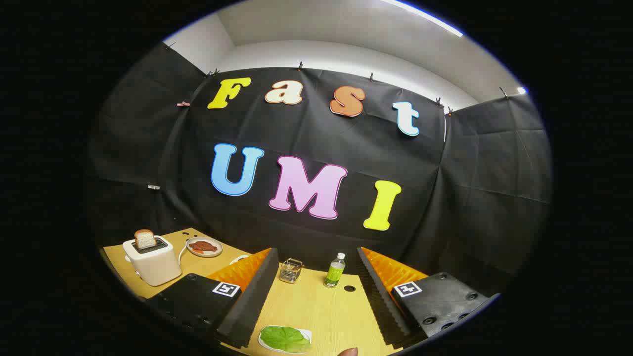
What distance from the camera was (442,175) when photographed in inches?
30.82

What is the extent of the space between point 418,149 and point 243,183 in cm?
99.3

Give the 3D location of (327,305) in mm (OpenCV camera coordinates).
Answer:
(24, 518, 437)

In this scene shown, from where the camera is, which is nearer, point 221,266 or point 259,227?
point 221,266

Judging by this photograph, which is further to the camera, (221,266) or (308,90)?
(308,90)

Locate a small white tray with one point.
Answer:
(306, 335)

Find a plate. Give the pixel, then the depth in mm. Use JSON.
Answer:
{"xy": [204, 246], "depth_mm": 620}

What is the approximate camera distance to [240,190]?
79.4cm

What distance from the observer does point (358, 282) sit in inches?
25.38

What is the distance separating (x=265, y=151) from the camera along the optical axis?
31.14 inches

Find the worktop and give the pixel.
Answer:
[316, 306]

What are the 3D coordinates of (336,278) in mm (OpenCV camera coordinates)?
(61, 449, 566)

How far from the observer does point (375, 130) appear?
2.608ft

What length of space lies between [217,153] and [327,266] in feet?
3.21

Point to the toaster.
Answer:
[153,264]

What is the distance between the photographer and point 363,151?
79.2 centimetres

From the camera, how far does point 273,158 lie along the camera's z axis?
79.1 cm

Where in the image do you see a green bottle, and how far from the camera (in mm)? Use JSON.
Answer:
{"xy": [335, 270], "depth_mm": 564}

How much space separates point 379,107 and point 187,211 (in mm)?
1442

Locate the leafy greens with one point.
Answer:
(284, 338)

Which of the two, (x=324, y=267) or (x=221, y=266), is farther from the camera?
(x=324, y=267)

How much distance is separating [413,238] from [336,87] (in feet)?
3.73

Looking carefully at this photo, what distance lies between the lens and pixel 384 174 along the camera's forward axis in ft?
2.60
